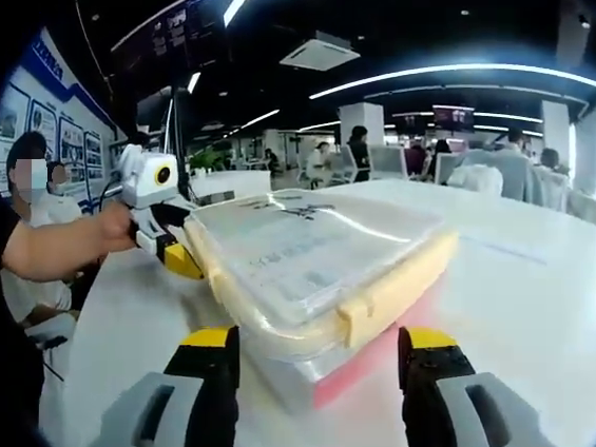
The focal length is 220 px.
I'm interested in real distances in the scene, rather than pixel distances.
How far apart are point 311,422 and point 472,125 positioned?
364.9cm

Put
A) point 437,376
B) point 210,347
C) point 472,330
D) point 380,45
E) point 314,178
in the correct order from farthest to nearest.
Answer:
point 314,178
point 380,45
point 472,330
point 210,347
point 437,376

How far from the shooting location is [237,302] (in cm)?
10.2

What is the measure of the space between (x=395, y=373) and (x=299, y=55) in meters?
3.629

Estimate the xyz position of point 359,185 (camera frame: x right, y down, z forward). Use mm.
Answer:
(253, -162, 900)

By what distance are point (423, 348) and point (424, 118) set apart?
4049 millimetres

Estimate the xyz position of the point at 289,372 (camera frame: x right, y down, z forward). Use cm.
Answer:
(-0.8, 10.2, 12.9)

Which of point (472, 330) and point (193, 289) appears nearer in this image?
point (472, 330)

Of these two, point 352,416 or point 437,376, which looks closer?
point 437,376

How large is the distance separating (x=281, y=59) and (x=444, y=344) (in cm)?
380.3

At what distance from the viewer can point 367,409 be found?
93 mm

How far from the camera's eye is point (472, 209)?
476 millimetres

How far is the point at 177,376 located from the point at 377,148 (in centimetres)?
256.5

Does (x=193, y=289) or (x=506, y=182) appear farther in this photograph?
(x=506, y=182)

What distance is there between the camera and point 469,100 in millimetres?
3112

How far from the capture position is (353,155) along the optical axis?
8.999 ft

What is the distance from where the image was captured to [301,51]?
8.187 feet

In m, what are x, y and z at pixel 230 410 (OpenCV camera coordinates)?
(-0.026, 0.067, 0.057)

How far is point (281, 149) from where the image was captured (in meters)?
4.855

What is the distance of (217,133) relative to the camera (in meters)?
4.626

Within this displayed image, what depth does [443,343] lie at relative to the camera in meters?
0.071

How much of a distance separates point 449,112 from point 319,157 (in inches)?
94.29

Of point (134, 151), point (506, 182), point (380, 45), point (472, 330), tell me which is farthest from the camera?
point (380, 45)
